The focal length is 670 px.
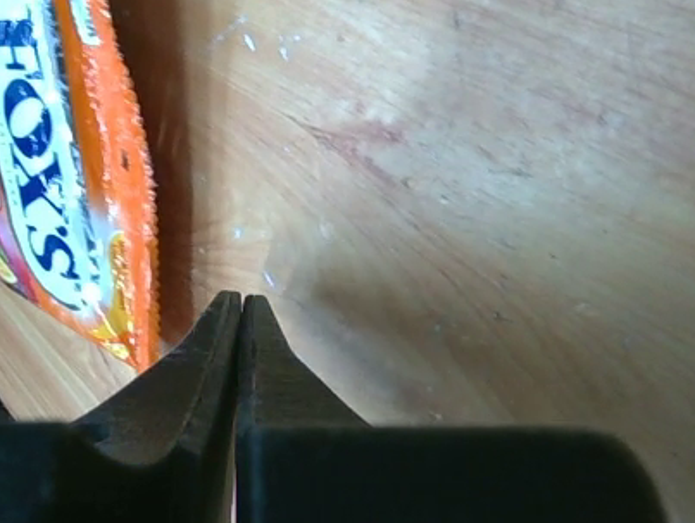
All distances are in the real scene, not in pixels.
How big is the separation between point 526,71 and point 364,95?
0.033 meters

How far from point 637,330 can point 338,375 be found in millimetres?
66

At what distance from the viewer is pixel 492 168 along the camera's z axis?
11.7cm

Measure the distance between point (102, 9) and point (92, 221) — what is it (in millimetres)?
57

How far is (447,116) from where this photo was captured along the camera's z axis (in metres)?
0.120

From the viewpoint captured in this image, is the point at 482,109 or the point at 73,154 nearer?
the point at 482,109

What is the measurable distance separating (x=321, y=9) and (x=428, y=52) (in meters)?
0.026

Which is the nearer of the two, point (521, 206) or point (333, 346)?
point (521, 206)

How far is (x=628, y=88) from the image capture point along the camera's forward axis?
0.100 meters

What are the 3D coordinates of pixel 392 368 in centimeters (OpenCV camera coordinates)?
(0.9, 2.2, 14.2)

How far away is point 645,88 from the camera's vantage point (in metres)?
0.099

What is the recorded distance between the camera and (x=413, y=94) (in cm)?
12.3

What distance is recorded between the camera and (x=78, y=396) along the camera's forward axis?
24.5 centimetres

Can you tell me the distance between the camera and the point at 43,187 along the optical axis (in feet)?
0.587

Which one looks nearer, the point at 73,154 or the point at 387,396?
the point at 387,396

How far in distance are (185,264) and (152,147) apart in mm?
33

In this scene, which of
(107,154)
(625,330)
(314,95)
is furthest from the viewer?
(107,154)

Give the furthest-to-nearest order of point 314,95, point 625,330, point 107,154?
point 107,154 > point 314,95 > point 625,330

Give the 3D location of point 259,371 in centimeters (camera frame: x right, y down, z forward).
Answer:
(-1.3, 1.6, 9.8)

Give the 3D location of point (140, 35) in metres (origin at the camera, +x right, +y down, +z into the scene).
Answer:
(-0.055, -0.060, 0.170)

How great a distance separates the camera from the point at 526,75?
0.357 ft

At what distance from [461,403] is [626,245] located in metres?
0.045

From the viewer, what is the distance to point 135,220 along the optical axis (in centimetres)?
16.5
